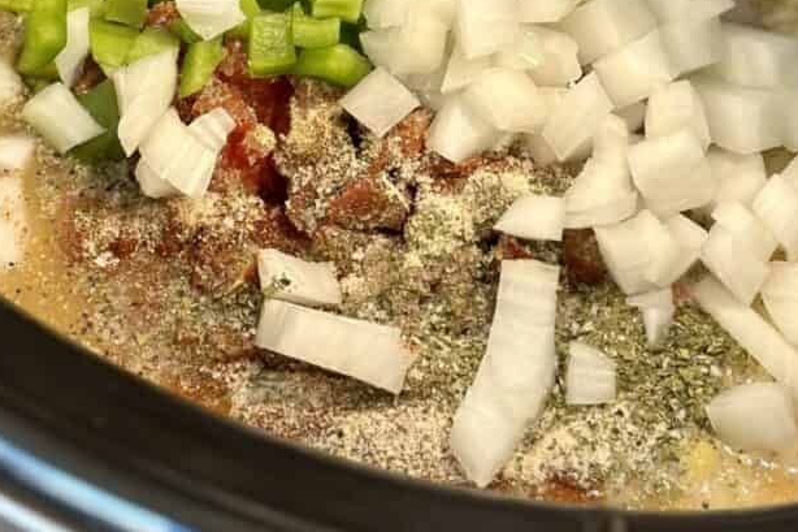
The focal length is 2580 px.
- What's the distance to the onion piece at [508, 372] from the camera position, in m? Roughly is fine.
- 0.50 m.
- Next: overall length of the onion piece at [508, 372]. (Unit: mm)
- 45 mm.
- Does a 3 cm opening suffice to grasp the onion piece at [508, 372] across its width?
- Yes.
